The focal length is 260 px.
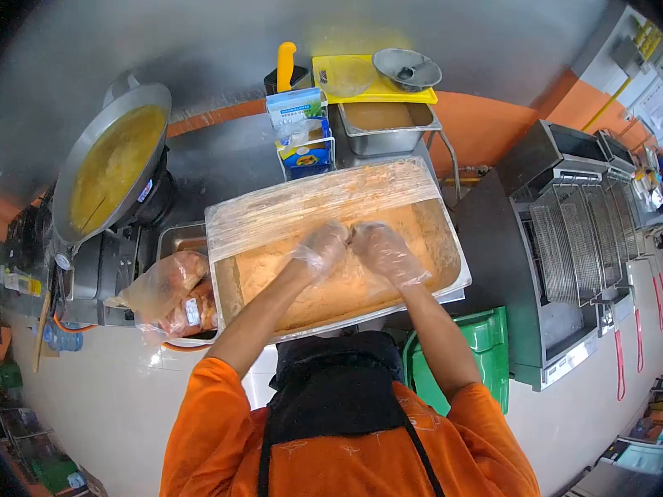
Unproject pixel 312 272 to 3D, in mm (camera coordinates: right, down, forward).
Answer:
(-30, 37, 395)

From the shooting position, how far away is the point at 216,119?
0.86m

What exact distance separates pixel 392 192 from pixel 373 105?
1.164ft

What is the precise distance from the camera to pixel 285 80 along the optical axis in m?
0.47

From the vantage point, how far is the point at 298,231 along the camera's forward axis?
0.52 m

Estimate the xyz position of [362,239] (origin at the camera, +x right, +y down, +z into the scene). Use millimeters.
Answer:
(54, -15, 447)

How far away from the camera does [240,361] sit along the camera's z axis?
322 mm

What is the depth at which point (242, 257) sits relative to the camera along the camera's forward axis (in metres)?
0.64

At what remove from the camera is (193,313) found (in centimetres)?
54.1

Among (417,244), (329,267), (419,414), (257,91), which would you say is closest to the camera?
(419,414)

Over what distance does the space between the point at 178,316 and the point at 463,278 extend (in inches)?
25.95

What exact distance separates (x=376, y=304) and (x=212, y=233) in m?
0.42

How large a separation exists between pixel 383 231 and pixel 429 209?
0.729 feet

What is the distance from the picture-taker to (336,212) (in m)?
0.52

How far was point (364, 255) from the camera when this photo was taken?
0.44 metres

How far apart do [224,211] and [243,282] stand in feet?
0.62

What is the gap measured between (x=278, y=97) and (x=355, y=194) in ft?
0.90

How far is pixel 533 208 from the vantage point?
59.4 centimetres

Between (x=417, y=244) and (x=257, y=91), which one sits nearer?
(x=417, y=244)

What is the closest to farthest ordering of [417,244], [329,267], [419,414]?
[419,414]
[329,267]
[417,244]

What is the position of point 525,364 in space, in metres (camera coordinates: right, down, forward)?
(0.631, 0.380, 0.589)

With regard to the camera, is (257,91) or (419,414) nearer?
(419,414)
